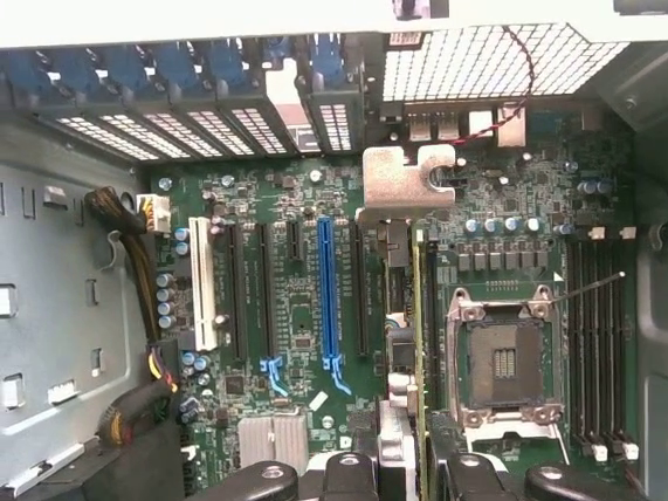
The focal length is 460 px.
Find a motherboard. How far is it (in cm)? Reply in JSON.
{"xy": [484, 309], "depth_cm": 30.5}
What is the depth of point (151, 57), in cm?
18.9
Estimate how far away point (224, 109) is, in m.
0.208
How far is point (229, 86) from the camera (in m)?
0.195
